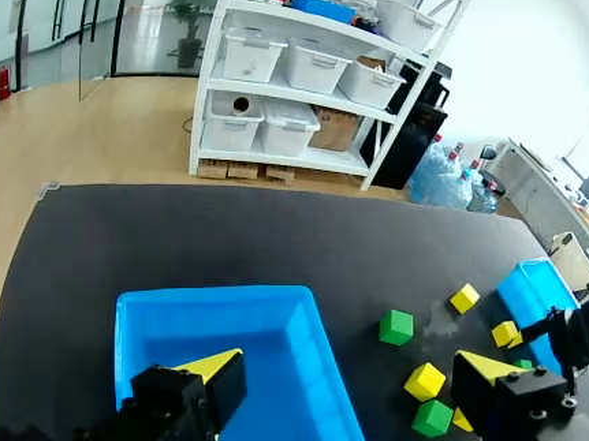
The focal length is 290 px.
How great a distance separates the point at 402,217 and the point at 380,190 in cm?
150.4

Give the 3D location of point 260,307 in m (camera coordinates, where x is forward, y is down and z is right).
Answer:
(0.249, 0.077, -0.032)

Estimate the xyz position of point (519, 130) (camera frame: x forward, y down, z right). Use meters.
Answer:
(2.202, -1.029, 2.254)

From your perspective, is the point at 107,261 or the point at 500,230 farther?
the point at 500,230

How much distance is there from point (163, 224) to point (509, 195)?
11.305 feet

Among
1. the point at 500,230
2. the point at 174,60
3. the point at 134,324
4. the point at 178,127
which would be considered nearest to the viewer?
the point at 134,324

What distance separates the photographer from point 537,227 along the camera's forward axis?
2.253 metres

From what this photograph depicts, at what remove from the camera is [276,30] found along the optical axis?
1471mm

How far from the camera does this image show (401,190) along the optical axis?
2.009 meters

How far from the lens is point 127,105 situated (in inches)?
78.98

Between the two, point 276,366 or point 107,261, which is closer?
point 276,366

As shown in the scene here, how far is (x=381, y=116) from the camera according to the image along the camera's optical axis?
59.86 inches

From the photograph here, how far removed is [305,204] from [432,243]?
0.781 ft

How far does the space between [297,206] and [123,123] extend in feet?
6.618

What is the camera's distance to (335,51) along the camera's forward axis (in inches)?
55.55

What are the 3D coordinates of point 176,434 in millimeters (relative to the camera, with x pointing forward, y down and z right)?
(54, 52, -33)

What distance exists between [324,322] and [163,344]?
0.584ft

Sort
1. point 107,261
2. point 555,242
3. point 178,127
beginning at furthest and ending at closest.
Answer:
1. point 178,127
2. point 555,242
3. point 107,261

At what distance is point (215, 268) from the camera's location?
0.327 metres

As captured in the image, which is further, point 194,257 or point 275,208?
point 275,208

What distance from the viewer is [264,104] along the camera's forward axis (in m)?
1.542

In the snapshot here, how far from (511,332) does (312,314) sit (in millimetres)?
334

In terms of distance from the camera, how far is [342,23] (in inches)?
43.99
